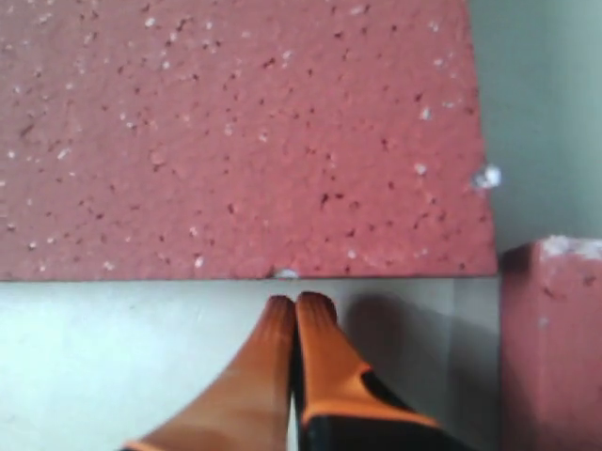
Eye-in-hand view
Question: what is distance of point (490, 320) to the camera
Measure in cm. No need to be exact. Tell me briefly.
Answer: Estimated at 12 cm.

Question: Does point (160, 317) sit beyond the 8 cm mark from the camera? Write 1 for yes and 0 for no.
Answer: 1

Question: i need the depth for point (335, 17)
Measure in cm. No need to be exact. Tell me briefly.
Answer: Its depth is about 10 cm.

Question: please estimate depth for point (436, 399)
Measure in cm. No need to be exact. Tell me briefly.
Answer: That's 12 cm.

Question: Estimate the camera's range to point (340, 287). Measure in cm. No need to be exact. Tell me briefly.
Answer: It's 13 cm away.

Question: What's the straight distance from point (436, 399) over to point (510, 161)? Measure in cm. No need to be exact. Tell me briefly.
Answer: It's about 7 cm.

Question: So how far away from us is point (502, 356) in this picture? Measure in cm. No need to be exact. Tell me briefly.
Answer: Roughly 11 cm from the viewpoint.

